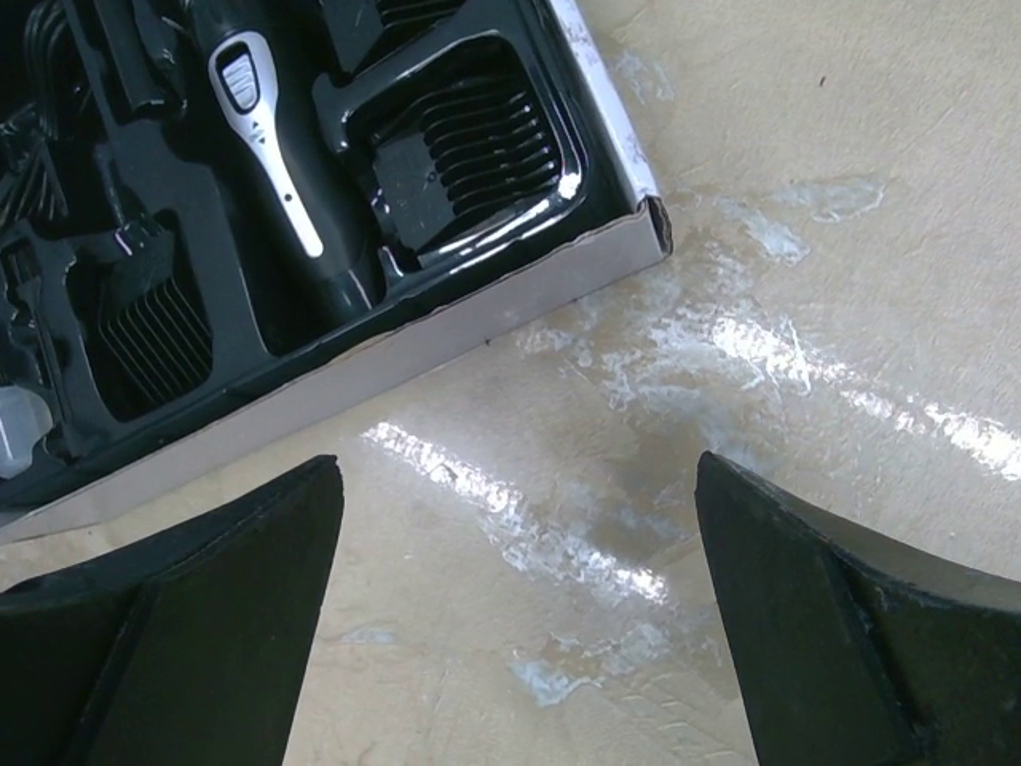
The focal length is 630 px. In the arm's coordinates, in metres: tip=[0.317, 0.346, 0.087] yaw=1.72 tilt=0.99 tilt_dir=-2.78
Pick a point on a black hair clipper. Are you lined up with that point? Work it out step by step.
Black hair clipper: pixel (264, 91)
Where the gripper would land if lowered straight down: (583, 460)
Gap right in the picture ≈ -0.089 m
Gap up in the picture ≈ 0.116 m
Picture right, in the arm's axes = (cos(yaw), sin(yaw)) = (cos(1.72), sin(1.72)) = (-0.149, 0.989)
Picture up, in the arm's axes = (-sin(yaw), cos(yaw)) = (-0.989, -0.149)
Move = gap right * picture right + gap up * picture up = -0.089 * (-0.149, 0.989) + 0.116 * (-0.989, -0.149) = (-0.101, -0.105) m
Target = tip + move = (0.317, 0.346) + (-0.101, -0.105) = (0.216, 0.241) m
Distance to move = sqrt((-0.101)^2 + (-0.105)^2) = 0.146 m
Lined up (within 0.02 m)? 0.146 >= 0.02, so no
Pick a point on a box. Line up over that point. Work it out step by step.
Box: pixel (629, 243)
Where the gripper would land if lowered straight down: (583, 460)
Gap right in the picture ≈ 0.023 m
Gap up in the picture ≈ 0.061 m
Picture right, in the arm's axes = (cos(yaw), sin(yaw)) = (cos(1.72), sin(1.72)) = (-0.149, 0.989)
Picture up, in the arm's axes = (-sin(yaw), cos(yaw)) = (-0.989, -0.149)
Move = gap right * picture right + gap up * picture up = 0.023 * (-0.149, 0.989) + 0.061 * (-0.989, -0.149) = (-0.064, 0.014) m
Target = tip + move = (0.317, 0.346) + (-0.064, 0.014) = (0.253, 0.360) m
Distance to move = sqrt((-0.064)^2 + 0.014^2) = 0.066 m
Lined up before moving (within 0.02 m)? 0.066 >= 0.02, so no
